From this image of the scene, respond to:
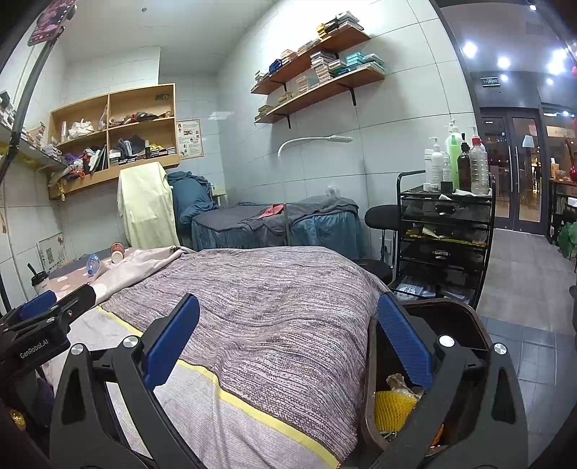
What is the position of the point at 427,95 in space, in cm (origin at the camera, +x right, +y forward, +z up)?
(71.4, 82.1, 71.5)

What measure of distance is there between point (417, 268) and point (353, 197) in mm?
809

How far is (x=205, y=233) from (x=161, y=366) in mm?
1837

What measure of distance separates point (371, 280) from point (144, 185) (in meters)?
1.761

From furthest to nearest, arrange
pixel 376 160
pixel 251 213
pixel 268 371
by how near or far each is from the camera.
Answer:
pixel 251 213, pixel 376 160, pixel 268 371

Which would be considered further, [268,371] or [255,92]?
[255,92]

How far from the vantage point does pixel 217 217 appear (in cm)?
182.5

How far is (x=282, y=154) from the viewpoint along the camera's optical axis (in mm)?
1912

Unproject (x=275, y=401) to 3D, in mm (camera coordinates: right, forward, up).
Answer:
(-13, 167, -159)

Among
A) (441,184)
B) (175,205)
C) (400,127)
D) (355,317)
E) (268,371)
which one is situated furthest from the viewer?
(175,205)

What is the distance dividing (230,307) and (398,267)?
629mm

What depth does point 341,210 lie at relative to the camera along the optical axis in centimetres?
120.0

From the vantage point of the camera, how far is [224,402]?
0.161 metres

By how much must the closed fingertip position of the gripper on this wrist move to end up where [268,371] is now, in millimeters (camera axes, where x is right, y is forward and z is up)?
(-24, 80, -114)

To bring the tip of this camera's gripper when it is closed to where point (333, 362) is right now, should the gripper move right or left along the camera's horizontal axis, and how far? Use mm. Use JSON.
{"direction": "right", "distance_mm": 50}

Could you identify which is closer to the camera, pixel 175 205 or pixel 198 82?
pixel 175 205

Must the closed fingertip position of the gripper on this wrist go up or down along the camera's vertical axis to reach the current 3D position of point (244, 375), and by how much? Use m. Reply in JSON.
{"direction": "down", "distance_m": 0.116}

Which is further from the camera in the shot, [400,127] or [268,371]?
[400,127]

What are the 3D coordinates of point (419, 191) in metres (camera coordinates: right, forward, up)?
(0.461, 0.681, 0.151)

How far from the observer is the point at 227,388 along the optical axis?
0.181 m

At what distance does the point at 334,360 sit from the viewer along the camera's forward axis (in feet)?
0.749

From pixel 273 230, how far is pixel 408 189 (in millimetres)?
773

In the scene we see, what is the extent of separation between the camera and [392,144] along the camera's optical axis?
1094 millimetres

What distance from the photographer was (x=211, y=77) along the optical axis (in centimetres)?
276.9

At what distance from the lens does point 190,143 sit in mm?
2743

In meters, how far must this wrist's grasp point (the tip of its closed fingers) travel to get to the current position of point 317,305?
0.221

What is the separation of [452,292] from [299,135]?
1.560 m
